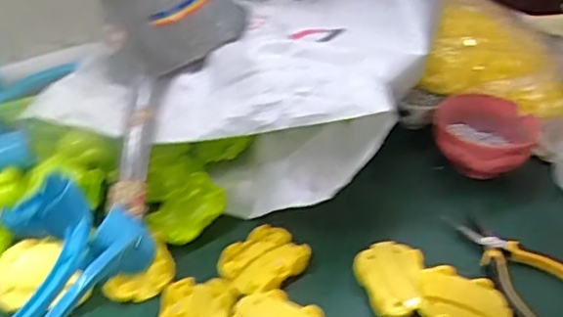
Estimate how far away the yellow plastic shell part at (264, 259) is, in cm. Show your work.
Opposite edges: (236, 289), (306, 244)
Real size ~ 8.8 cm
Size in pixels = sqrt((306 - 236)**2 + (289 - 244)**2) = 83 px
Focal length ~ 570 px
Depth = focal length * real size / size in pixels = 570 * 8.8 / 83 = 60.4 cm
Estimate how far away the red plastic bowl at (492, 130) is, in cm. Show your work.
Opposite edges: (433, 132), (540, 132)
Real size ~ 13.6 cm
Size in pixels = 540 - 433 = 107 px
Depth = focal length * real size / size in pixels = 570 * 13.6 / 107 = 72.4 cm
